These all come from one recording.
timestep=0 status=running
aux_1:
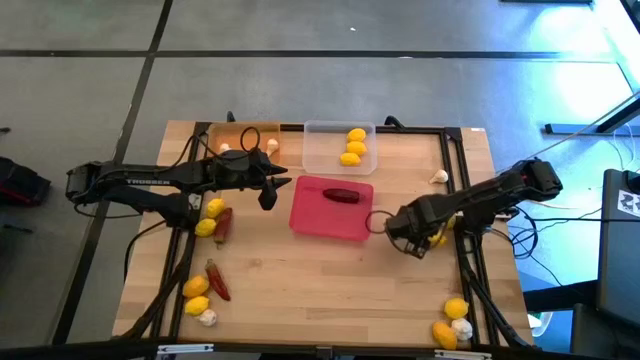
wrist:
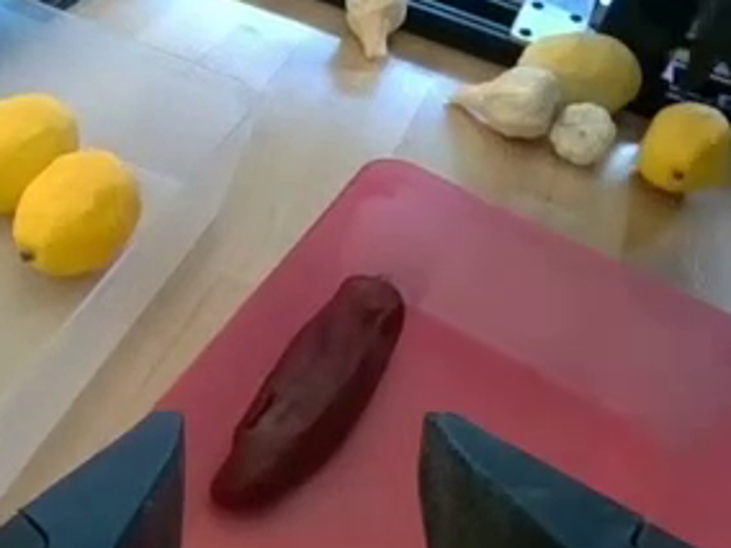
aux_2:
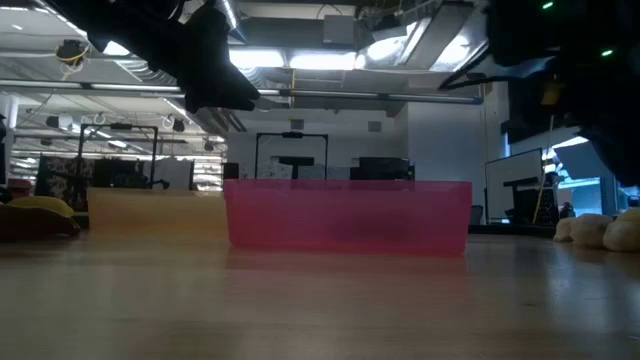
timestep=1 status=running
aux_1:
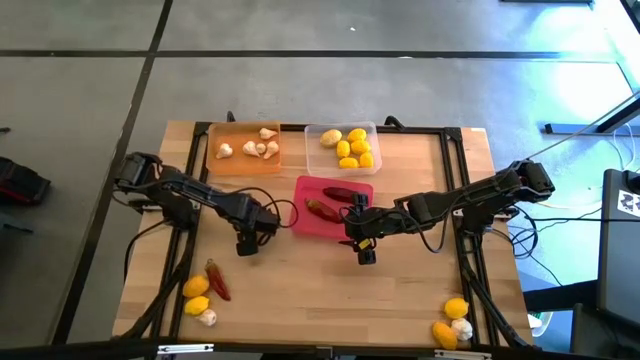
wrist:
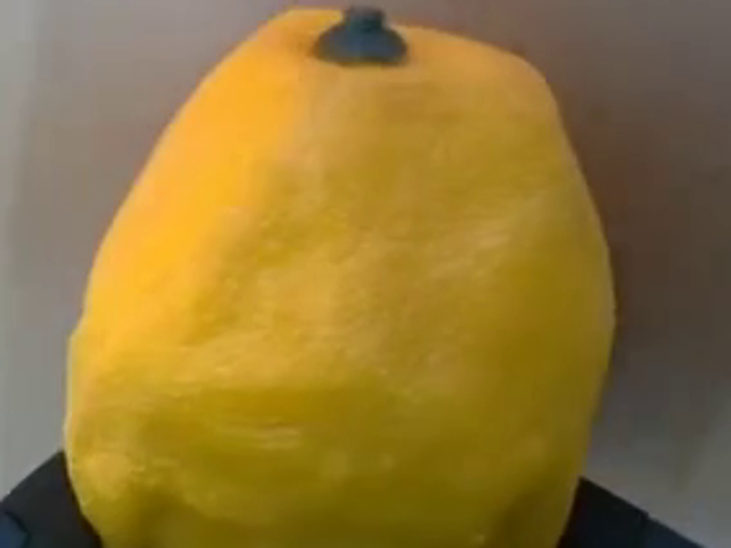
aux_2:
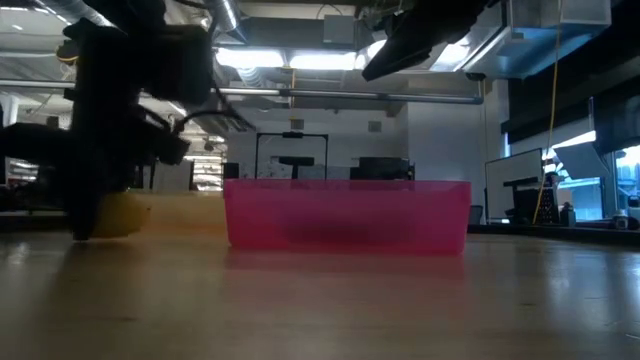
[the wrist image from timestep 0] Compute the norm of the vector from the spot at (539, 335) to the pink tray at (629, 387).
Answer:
4.5cm.
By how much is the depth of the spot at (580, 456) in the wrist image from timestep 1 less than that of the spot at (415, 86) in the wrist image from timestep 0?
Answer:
50.2cm.
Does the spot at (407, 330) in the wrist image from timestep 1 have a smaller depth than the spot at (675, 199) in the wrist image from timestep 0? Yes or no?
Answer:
Yes.
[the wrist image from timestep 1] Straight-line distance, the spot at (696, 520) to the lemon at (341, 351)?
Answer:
7.9cm.
